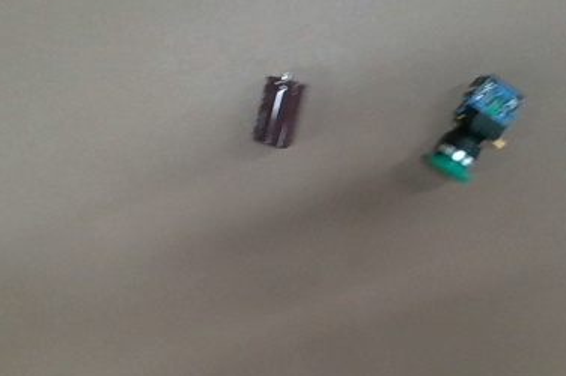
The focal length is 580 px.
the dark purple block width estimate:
2.9 centimetres
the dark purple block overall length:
5.4 centimetres
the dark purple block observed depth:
44.3 centimetres
